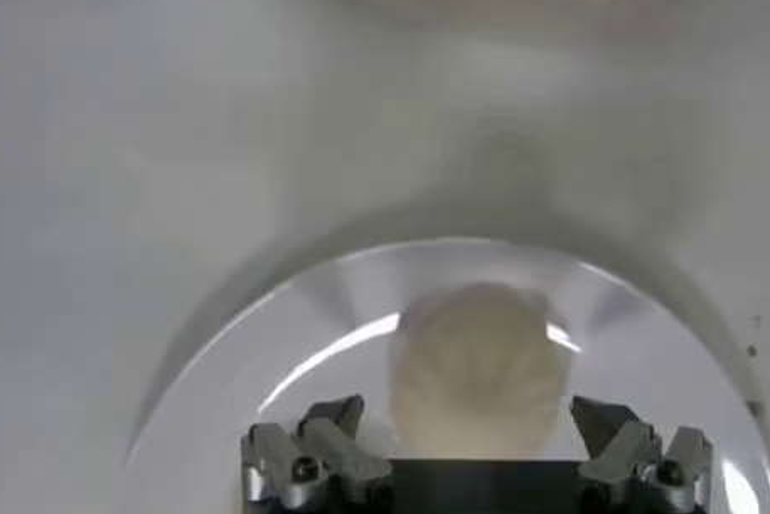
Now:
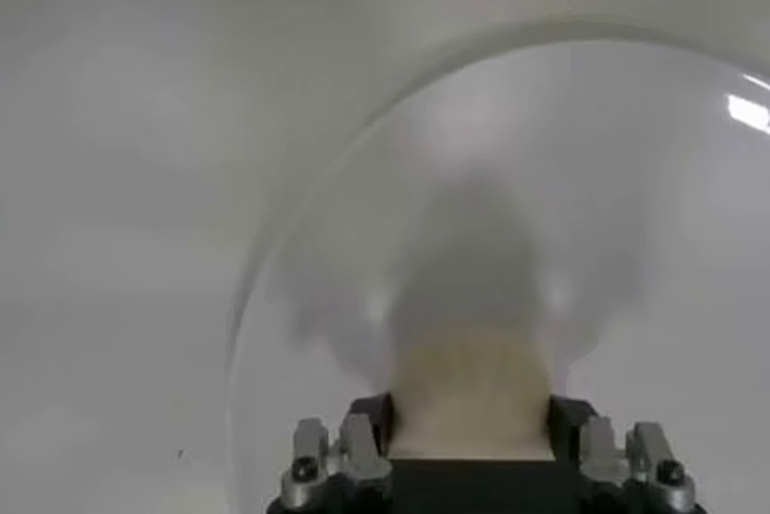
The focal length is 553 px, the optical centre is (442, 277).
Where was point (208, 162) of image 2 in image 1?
[116, 297]
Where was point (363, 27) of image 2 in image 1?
[270, 183]
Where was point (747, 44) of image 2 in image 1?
[630, 227]
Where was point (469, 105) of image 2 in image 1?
[353, 275]
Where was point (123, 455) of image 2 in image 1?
out of view
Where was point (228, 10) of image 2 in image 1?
[146, 157]
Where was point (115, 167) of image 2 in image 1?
[30, 295]
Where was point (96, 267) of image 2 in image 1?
[6, 384]
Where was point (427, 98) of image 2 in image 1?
[313, 268]
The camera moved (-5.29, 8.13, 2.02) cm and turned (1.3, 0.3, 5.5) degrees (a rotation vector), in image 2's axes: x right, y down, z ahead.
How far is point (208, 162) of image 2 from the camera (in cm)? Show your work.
Same point in image 1: (116, 297)
Lens distortion: small
Corrected for the turn = (116, 297) rotated by (-1.3, -0.3, -5.5) degrees = (116, 341)
Parallax in y = 341 - 162 = 179 px
Pixels from centre = 341 - 277 = 64 px
Depth = (focal length * move down - pixels from centre * move ahead) / parallax = (553 * 8.13 - 64 * 2.02) / 179 = (4495.89 - 129.28) / 179 = 4366.61 / 179 = 24.4 cm
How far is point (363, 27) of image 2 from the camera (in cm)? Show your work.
Same point in image 1: (270, 183)
Lens distortion: small
Corrected for the turn = (270, 183) rotated by (-1.3, -0.3, -5.5) degrees = (260, 213)
Parallax in y = 213 - 27 = 186 px
Pixels from centre = 213 - 277 = -64 px
Depth = (focal length * move down - pixels from centre * move ahead) / parallax = (553 * 8.13 - (-64) * 2.02) / 186 = (4495.89 - (-129.28)) / 186 = 4625.17 / 186 = 24.9 cm
